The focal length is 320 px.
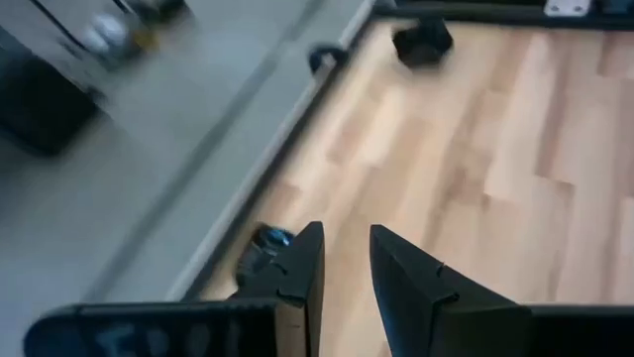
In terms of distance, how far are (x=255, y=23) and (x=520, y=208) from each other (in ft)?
8.085

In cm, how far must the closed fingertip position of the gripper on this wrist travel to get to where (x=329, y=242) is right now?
30.5

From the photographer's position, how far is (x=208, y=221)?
1.566m

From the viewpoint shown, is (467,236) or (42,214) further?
(42,214)

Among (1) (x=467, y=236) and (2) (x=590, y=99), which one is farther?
(2) (x=590, y=99)

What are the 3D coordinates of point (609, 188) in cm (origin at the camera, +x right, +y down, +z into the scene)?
(32.1, 0.8, 35.1)

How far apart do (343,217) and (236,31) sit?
7.847 ft

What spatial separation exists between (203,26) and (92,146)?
1252 mm

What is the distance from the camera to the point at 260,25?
2354 millimetres

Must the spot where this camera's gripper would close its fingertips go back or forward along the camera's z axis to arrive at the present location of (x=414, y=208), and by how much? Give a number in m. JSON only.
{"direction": "forward", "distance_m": 0.292}

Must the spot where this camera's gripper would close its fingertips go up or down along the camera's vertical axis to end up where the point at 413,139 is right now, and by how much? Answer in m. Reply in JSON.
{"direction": "up", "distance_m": 0.079}

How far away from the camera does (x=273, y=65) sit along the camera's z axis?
205.5 centimetres

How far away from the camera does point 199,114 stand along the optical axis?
200.2cm

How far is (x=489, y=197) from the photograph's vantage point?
1.255ft

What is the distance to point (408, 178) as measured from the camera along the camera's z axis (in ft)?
1.400

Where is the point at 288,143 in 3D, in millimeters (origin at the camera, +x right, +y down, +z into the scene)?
(-48, -60, 502)

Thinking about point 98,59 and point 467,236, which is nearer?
point 467,236

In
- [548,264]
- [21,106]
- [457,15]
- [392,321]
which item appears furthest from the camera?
[21,106]

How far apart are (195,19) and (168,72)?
64.6cm

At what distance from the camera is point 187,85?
219.8cm

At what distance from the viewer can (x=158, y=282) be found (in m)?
1.465

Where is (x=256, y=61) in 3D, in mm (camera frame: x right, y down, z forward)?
(-425, -796, 2131)

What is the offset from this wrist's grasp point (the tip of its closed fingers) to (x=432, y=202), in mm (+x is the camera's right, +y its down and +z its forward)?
(130, 7, 289)

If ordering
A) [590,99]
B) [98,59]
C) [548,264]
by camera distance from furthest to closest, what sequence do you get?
[98,59]
[590,99]
[548,264]

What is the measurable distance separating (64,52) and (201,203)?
7.370 feet

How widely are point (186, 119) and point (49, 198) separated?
3.233 ft

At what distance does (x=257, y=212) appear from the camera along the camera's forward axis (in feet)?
1.514
